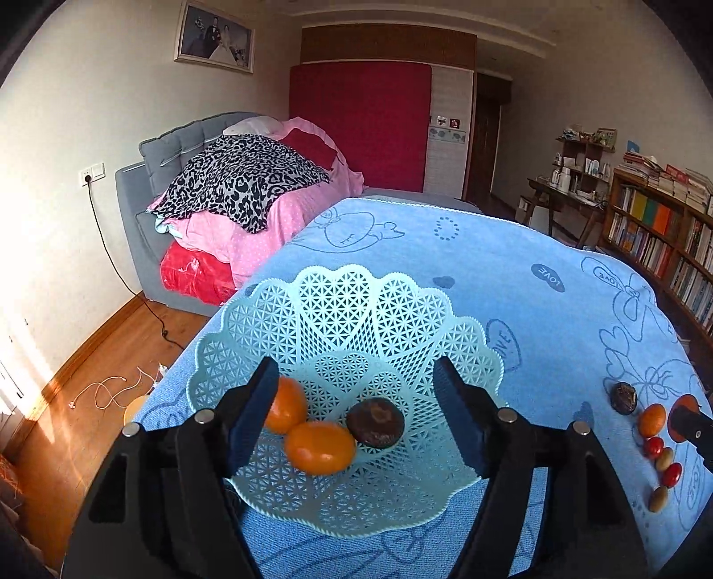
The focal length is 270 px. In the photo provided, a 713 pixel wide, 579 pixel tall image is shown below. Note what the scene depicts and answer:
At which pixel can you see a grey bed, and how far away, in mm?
[187, 142], 1295 mm

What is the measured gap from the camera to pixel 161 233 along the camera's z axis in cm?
121.1

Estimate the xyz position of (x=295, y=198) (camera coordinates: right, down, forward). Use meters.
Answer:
(-0.244, -0.392, 1.089)

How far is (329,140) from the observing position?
82.54 inches

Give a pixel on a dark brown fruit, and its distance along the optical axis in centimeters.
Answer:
[375,421], 16.6 centimeters

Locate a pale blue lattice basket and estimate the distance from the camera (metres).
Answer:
(348, 303), 0.256 metres

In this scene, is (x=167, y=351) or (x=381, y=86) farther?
(x=381, y=86)

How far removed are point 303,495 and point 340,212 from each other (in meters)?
0.469

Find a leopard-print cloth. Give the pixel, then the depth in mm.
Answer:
(240, 177), 1050 mm

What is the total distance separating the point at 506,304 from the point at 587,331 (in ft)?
0.445

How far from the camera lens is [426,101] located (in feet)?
8.771

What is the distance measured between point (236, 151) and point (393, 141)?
234.4cm

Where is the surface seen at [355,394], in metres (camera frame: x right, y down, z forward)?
(0.002, 0.081, 0.207)

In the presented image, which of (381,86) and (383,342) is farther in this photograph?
(381,86)

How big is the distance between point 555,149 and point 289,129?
307.4cm

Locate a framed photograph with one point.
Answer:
(215,38)

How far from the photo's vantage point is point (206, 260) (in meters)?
1.193

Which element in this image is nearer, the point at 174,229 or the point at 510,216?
the point at 174,229

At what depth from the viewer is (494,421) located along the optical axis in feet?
0.224

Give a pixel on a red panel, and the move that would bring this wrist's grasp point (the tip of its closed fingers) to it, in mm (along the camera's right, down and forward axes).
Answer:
(361, 124), offset (92, -2104, 2824)

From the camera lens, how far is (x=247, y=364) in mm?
197

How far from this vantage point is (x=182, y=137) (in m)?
1.237

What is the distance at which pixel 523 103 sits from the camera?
3045 mm
